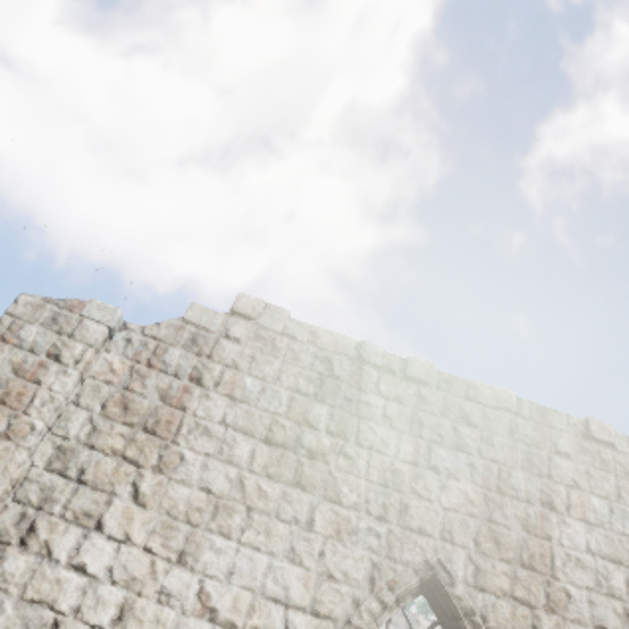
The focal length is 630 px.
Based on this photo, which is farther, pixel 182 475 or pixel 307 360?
pixel 307 360

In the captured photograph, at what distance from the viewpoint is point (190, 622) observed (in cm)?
723

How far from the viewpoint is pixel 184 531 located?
774 cm

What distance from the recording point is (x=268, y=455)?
27.5 feet

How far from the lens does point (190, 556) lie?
24.9ft

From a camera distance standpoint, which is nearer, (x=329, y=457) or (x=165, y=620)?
(x=165, y=620)

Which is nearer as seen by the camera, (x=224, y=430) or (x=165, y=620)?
(x=165, y=620)

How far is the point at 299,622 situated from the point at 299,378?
119 inches

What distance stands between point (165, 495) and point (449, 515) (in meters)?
3.54

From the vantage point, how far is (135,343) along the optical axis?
9013 mm

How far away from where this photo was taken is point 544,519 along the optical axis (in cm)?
840

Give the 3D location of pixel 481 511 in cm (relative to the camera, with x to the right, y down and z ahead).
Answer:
(220, 256, 835)

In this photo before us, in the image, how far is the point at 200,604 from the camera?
734 centimetres

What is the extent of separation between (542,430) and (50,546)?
6.48 m

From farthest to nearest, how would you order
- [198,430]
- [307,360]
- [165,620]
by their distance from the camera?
[307,360] > [198,430] > [165,620]

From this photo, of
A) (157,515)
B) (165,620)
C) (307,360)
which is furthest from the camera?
(307,360)

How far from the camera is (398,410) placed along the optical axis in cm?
907

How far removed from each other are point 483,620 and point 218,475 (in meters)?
3.55

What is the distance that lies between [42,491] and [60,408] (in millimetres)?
958

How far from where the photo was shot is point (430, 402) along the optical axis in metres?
9.21

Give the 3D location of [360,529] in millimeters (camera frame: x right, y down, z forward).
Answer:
(607, 2637, 8048)

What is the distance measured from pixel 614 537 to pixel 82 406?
279 inches

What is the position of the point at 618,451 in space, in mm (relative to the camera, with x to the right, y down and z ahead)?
(4472, 2038, 9196)
